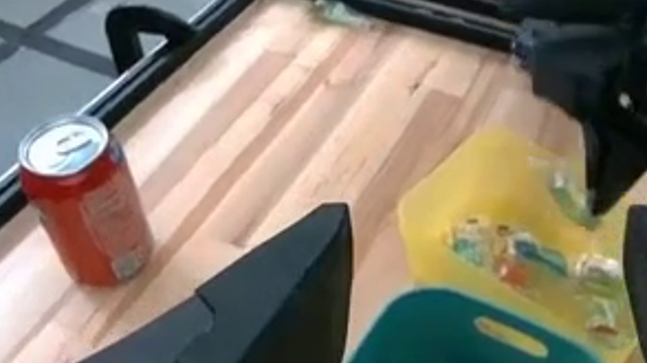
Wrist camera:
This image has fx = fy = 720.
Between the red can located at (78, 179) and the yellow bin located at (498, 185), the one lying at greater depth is the yellow bin.
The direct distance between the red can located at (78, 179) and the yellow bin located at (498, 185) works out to 31 cm.
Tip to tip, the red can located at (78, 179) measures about 13 cm.
